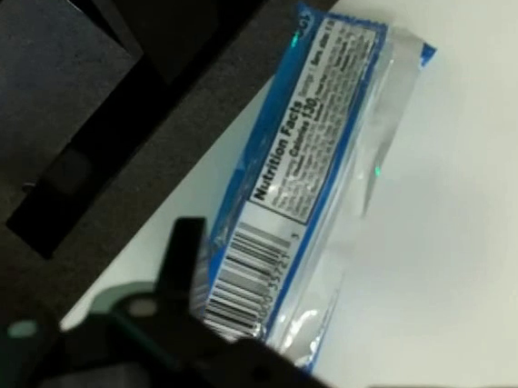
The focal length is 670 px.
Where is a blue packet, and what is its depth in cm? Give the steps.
Position in the image: (293, 211)
Opposite edges: (242, 155), (367, 204)
Size in pixels = √((367 − 242)² + (204 − 155)²) = 134 px
True size ≈ 4.2 cm
Distance from the camera = focal length × true size ÷ size in pixels = 670 × 4.2 ÷ 134 = 21.0 cm
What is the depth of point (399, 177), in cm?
23.0
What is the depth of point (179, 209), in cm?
22.9
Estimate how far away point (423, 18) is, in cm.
23.3
